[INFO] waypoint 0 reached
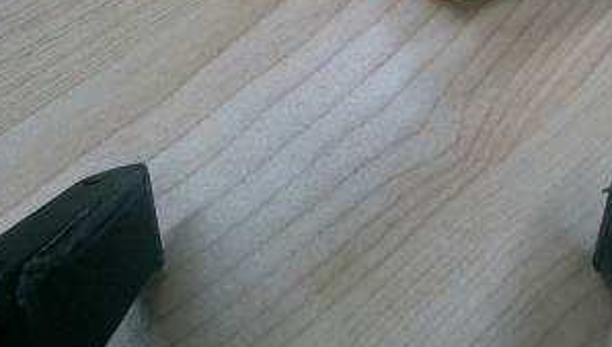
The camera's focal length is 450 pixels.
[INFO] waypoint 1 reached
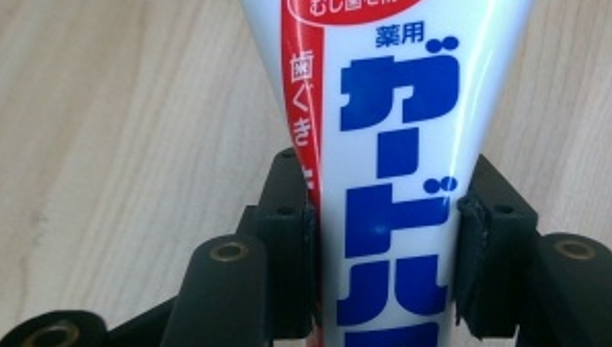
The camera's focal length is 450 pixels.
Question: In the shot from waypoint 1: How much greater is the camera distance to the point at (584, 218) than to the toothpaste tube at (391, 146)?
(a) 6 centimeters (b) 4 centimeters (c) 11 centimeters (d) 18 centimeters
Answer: (a)

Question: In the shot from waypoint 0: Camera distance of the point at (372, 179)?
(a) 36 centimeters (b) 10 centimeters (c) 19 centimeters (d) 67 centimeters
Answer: (b)

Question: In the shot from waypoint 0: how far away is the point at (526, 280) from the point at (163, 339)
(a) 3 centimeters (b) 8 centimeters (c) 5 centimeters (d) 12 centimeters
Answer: (b)

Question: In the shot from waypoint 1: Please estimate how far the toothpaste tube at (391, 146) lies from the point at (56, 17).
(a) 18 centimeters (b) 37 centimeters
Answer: (a)

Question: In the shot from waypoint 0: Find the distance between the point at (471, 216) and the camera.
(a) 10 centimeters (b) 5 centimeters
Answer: (a)

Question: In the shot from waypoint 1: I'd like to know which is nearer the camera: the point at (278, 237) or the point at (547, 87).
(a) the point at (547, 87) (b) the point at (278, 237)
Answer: (b)

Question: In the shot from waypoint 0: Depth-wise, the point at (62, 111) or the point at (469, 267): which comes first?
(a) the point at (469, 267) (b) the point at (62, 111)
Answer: (a)

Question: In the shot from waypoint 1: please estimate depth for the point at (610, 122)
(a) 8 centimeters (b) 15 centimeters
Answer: (b)

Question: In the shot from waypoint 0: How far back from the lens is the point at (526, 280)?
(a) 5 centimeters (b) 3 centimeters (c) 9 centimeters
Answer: (c)

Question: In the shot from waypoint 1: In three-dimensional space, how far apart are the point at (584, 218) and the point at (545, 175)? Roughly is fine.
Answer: 2 centimeters.

